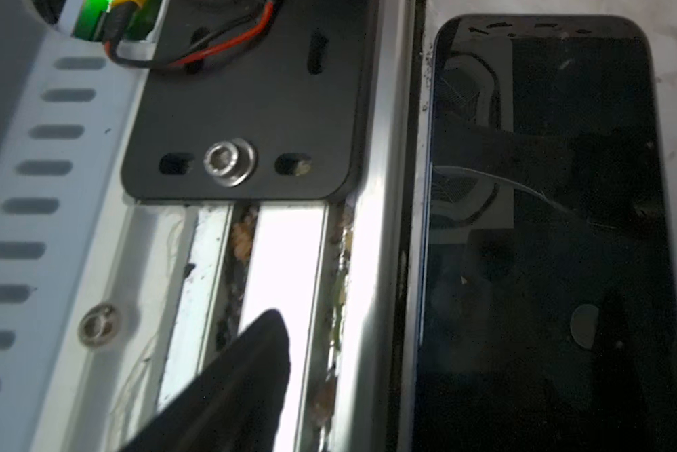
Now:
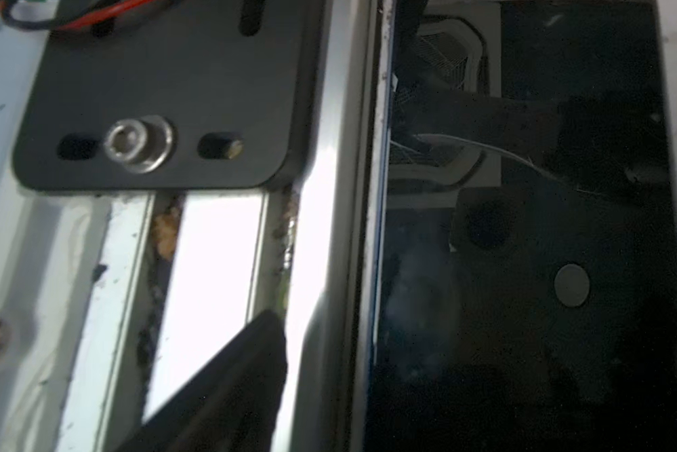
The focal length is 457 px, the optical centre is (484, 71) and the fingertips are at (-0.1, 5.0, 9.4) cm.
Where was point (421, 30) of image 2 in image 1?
[444, 68]
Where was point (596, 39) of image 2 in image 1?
[600, 81]
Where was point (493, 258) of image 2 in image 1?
[507, 286]
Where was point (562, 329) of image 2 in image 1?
[573, 344]
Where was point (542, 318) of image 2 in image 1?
[555, 335]
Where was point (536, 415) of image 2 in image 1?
[555, 415]
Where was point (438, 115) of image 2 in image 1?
[455, 148]
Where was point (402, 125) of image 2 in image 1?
[439, 151]
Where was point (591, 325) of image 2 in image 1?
[598, 332]
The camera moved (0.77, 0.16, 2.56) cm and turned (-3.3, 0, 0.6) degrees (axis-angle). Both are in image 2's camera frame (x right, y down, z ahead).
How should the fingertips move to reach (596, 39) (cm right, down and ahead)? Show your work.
Match in image 1: (600, 81)
Lens distortion: small, but non-square pixels can throw off triangulation
Depth by eye: about 11.9 cm
Right of the camera = (x - centre x) * depth / focal length = (596 - 484) * 11.9 / 457 = 2.9 cm
Down from the camera = (y - centre y) * depth / focal length = (39 - 71) * 11.9 / 457 = -0.8 cm
Offset = (right, down, depth) - fingertips = (2.9, -0.8, 11.9) - (-0.1, 5.0, 9.4) = (3.0, -5.8, 2.5) cm
Between the fingers? no
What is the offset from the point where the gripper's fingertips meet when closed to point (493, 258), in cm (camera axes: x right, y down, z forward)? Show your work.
Match in image 1: (507, 286)
Lens distortion: small, but non-square pixels can throw off triangulation
Depth by eye: about 10.5 cm
Right of the camera: about 0.2 cm
Down from the camera: about 4.0 cm
Offset = (right, down, depth) - fingertips = (0.2, 4.0, 10.5) - (-0.1, 5.0, 9.4) = (0.3, -1.0, 1.1) cm
Between the fingers? maybe
